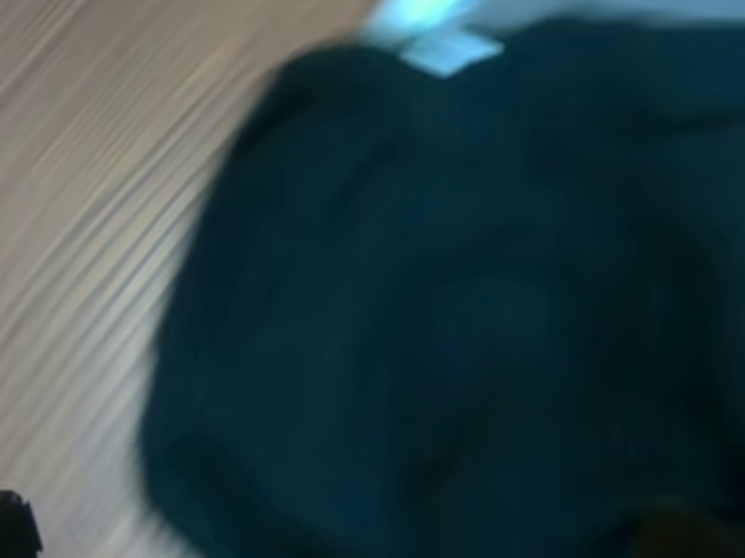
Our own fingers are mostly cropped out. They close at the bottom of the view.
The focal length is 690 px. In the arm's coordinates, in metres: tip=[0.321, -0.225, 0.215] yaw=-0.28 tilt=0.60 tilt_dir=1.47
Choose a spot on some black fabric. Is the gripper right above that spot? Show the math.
Black fabric: pixel (599, 279)
Spot straight below the gripper: (395, 439)
Error right in the picture ≈ 0.085 m
Error up in the picture ≈ 0.067 m
Picture right, in the arm's axes = (cos(yaw), sin(yaw)) = (cos(-0.28), sin(-0.28)) = (0.961, -0.276)
Picture up, in the arm's axes = (-sin(yaw), cos(yaw)) = (0.276, 0.961)
Move = error right × picture right + error up × picture up = 0.085 × (0.961, -0.276) + 0.067 × (0.276, 0.961) = (0.100, 0.041) m
Target = tip + move = (0.321, -0.225) + (0.100, 0.041) = (0.421, -0.184) m
Distance to move = √(0.100² + 0.041²) = 0.108 m
Lined up (within 0.02 m)? 0.108 ≥ 0.02, so no
